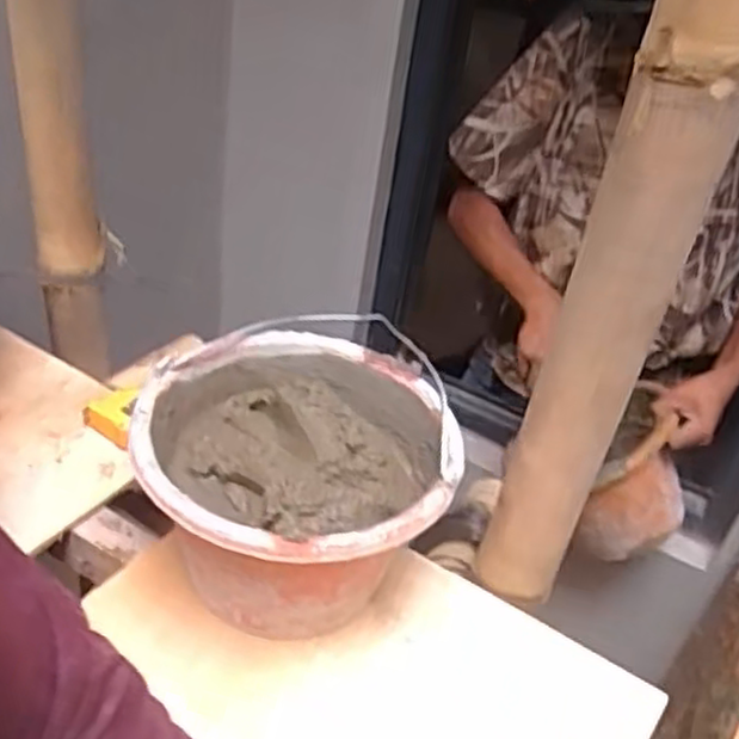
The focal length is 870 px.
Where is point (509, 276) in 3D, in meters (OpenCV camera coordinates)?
(0.195, -0.128, 1.279)

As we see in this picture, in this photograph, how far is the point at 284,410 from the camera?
0.666 metres

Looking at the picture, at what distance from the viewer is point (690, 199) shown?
55.6 centimetres

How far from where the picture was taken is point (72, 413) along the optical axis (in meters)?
0.852

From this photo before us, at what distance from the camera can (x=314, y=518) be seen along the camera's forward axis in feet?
1.962

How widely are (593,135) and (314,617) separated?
0.883 metres

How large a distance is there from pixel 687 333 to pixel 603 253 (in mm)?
816

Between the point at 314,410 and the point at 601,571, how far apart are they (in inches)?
29.94

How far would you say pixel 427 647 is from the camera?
27.04 inches

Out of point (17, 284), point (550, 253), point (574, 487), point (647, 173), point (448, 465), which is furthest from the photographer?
point (550, 253)

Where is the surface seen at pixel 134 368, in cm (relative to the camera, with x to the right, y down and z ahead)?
(-28.2, -0.1, 102.8)

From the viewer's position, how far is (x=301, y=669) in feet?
2.195

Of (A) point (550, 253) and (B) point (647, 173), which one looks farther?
(A) point (550, 253)

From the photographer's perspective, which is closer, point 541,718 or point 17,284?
point 541,718

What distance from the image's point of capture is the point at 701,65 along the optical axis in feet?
1.716

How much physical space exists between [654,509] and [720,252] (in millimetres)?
379

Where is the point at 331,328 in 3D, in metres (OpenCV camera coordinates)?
(-0.034, -0.033, 0.755)

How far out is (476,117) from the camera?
4.372 feet

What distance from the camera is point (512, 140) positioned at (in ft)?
4.365

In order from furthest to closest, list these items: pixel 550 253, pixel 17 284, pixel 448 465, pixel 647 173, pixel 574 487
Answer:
pixel 550 253 → pixel 17 284 → pixel 574 487 → pixel 448 465 → pixel 647 173

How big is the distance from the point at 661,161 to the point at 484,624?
1.226 ft

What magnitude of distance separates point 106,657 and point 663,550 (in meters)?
1.163
